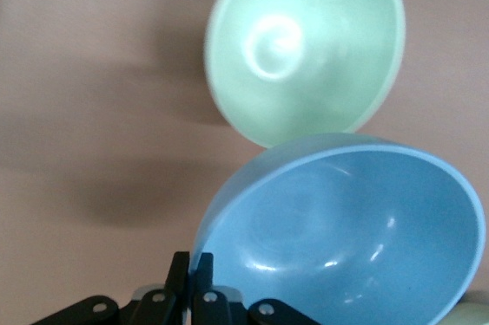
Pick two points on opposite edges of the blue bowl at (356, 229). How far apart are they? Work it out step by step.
Real size ≈ 11.9 cm
Edges: (225, 184), (470, 282)
Size in the image = √((470 - 225)² + (282 - 184)²) = 264 px
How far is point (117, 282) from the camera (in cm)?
31.7
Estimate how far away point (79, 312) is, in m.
0.11
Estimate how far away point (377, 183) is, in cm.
17.3
